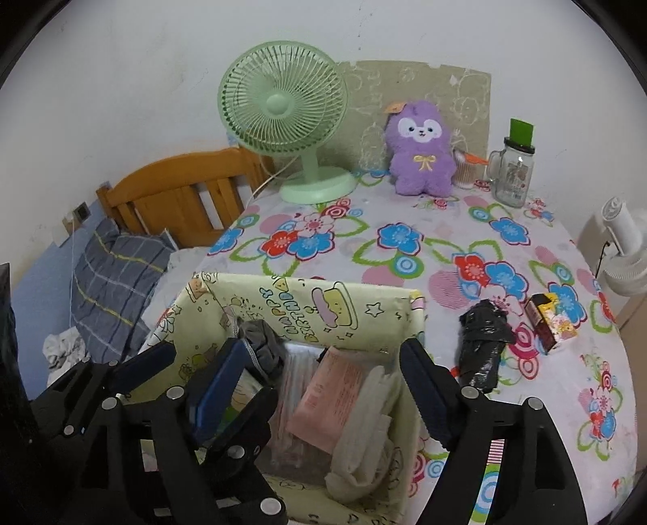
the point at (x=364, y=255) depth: 347 millimetres
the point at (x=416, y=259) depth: 326 millimetres
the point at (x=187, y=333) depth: 195 millimetres
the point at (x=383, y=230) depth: 384 millimetres
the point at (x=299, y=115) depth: 330 millimetres
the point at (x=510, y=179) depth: 368 millimetres
